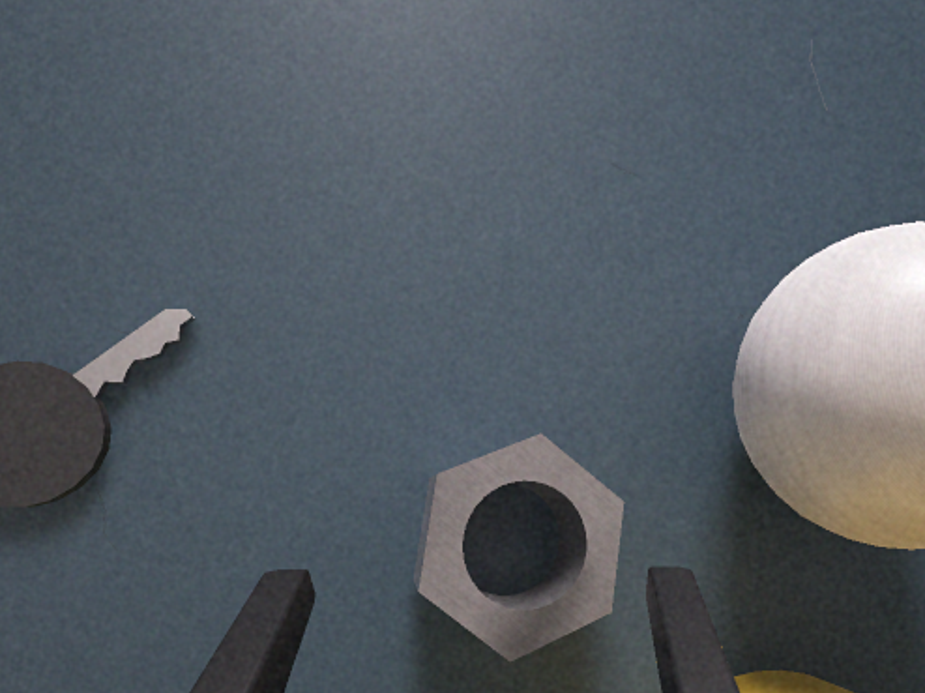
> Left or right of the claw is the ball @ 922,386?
right
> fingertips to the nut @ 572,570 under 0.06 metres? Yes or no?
yes
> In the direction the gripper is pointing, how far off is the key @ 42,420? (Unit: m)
0.030 metres
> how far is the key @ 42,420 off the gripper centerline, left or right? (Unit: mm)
left: 85 millimetres
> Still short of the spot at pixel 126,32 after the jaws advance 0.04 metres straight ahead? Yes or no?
yes
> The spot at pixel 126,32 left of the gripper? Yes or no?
yes
